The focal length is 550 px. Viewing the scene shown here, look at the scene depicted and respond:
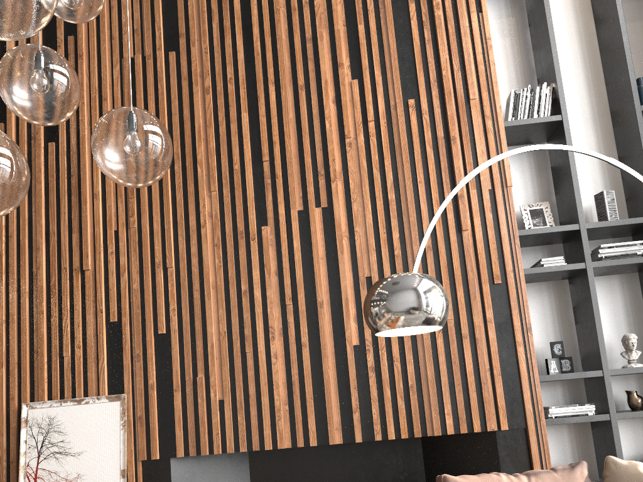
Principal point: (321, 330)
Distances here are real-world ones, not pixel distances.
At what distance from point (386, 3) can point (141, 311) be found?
281 centimetres

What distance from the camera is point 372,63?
3.94 meters

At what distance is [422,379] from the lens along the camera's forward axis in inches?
141

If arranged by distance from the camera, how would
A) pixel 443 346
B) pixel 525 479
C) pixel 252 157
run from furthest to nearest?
1. pixel 252 157
2. pixel 443 346
3. pixel 525 479

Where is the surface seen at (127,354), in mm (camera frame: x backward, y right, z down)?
(-3751, -1322, 163)

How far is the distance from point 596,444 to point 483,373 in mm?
1087

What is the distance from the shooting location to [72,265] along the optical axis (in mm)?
3888

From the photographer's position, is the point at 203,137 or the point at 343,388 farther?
the point at 203,137

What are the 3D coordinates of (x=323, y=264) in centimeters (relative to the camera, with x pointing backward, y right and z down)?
(-375, 1, -45)

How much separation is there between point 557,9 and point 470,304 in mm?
2679

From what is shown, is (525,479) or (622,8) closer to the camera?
(525,479)

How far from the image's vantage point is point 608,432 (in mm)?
3675

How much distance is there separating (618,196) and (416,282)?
307 centimetres

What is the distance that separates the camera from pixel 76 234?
390 cm

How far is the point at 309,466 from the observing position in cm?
402

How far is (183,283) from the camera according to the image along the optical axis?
12.5ft

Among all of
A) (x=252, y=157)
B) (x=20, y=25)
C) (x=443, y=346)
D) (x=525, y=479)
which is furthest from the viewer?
(x=252, y=157)

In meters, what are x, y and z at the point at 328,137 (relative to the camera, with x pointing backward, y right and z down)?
(-3.84, 0.05, -1.35)

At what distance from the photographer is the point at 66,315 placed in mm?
3822

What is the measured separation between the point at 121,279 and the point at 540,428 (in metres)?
2.98

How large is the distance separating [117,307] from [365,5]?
281 cm

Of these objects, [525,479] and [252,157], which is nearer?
[525,479]

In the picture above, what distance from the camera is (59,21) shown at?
414 cm
